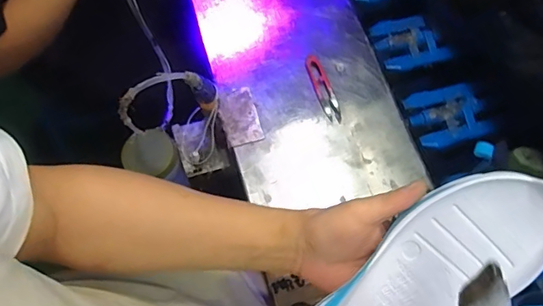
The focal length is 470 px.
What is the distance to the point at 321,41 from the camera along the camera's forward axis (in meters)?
0.698

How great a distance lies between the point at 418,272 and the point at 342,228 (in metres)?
0.075

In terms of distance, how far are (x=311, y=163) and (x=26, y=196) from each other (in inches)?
13.50

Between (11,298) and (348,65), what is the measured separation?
0.529 metres

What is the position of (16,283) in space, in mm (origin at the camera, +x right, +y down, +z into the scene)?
(-137, 71, 260)

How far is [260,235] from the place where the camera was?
0.409 metres

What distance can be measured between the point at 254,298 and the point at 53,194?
11.34 inches

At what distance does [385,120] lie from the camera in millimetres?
631

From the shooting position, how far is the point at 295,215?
0.410 metres

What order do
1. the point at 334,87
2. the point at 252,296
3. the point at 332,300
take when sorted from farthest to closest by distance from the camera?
the point at 334,87 → the point at 252,296 → the point at 332,300

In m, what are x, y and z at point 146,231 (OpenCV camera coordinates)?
(-0.106, 0.067, 0.405)

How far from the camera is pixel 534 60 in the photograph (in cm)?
69.3

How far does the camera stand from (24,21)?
2.140 feet

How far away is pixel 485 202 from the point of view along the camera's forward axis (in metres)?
0.352

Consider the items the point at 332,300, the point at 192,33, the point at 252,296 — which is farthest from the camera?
the point at 192,33

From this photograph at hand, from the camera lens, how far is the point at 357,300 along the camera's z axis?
39.1cm

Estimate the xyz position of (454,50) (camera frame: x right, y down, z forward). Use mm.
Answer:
(291, -161, 729)

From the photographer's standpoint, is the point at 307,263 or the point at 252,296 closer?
the point at 307,263

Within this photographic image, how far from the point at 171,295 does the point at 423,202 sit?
0.922 ft

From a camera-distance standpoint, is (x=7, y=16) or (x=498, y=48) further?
(x=498, y=48)

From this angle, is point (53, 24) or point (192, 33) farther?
point (192, 33)

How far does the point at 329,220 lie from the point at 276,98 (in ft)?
0.978

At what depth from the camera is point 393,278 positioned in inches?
15.12
